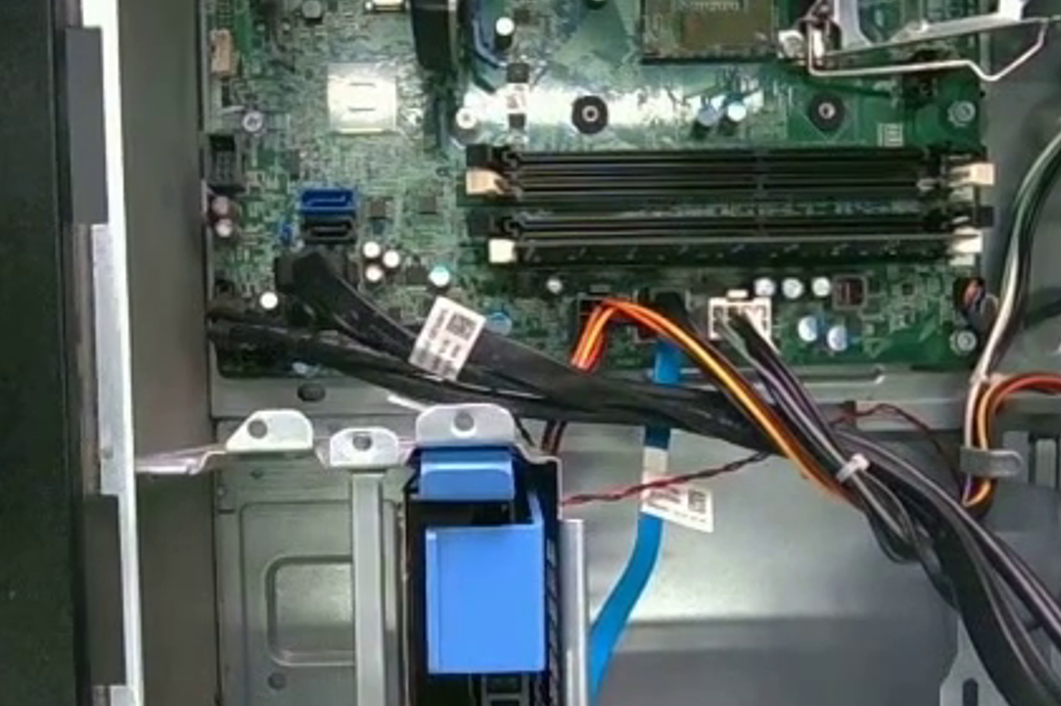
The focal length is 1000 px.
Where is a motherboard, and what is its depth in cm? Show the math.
Position in the image: (507, 79)
Edge pixels: (207, 102), (979, 102)
Apparent span = 979 - 207 = 772 px
Actual span ≈ 24.3 cm
Distance = focal length · actual span / apparent span = 1000 · 24.3 / 772 = 31.5 cm
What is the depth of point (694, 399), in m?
0.27
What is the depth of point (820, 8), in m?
0.31
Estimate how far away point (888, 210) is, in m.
0.31
